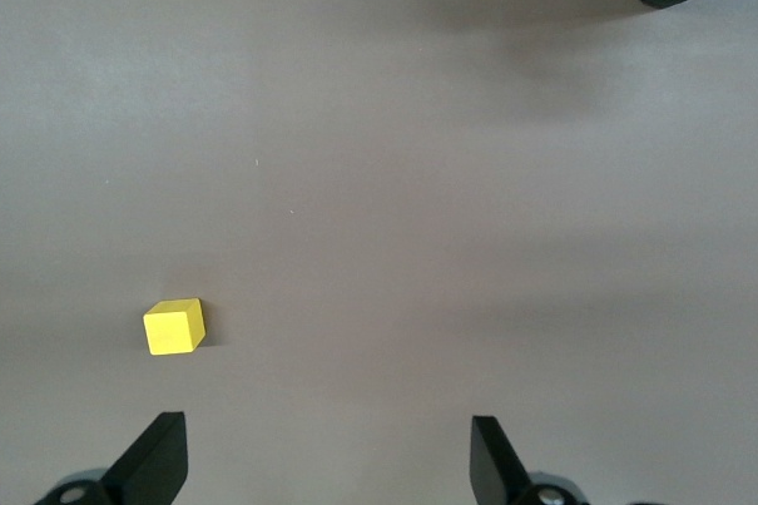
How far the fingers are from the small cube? 0.417 metres
